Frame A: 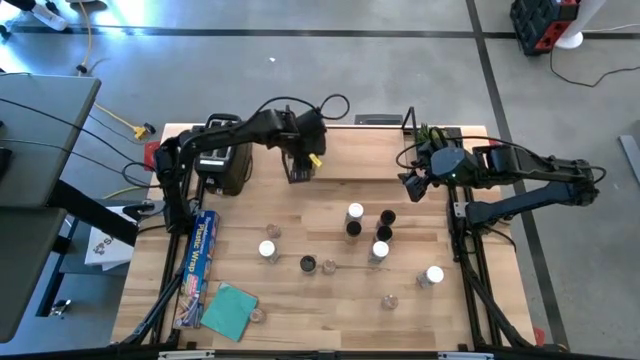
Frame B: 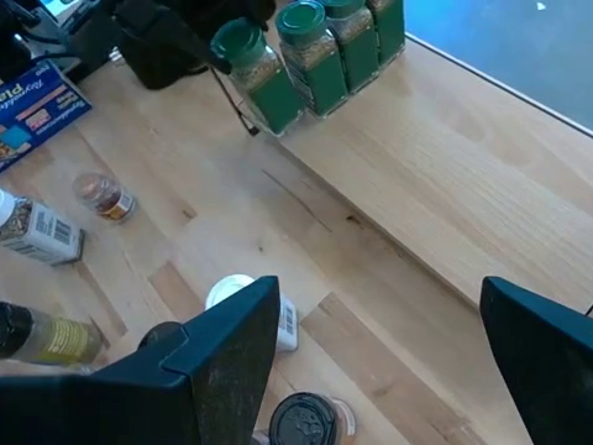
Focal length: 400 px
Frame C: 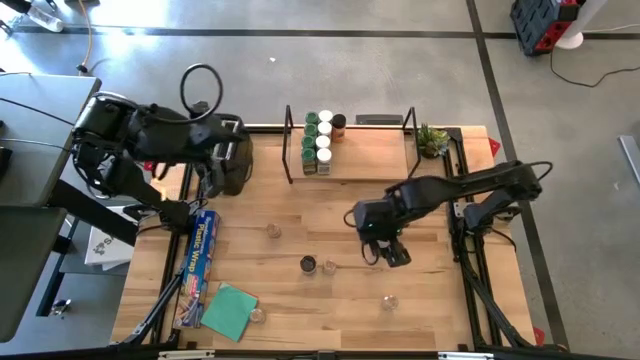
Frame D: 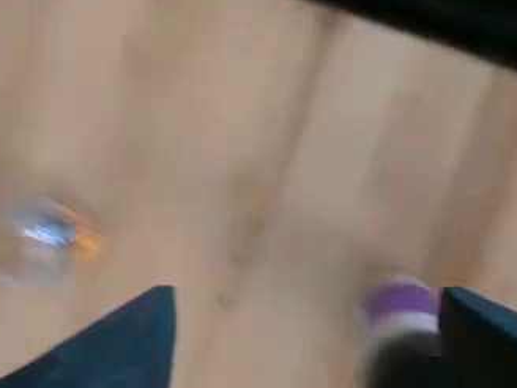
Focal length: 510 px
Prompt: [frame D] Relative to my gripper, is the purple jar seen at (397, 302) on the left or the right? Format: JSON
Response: {"result": "right"}

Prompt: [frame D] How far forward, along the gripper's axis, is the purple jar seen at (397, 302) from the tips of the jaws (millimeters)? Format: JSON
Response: {"result_mm": 101}

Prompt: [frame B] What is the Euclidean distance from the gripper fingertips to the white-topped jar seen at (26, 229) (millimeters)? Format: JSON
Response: {"result_mm": 436}

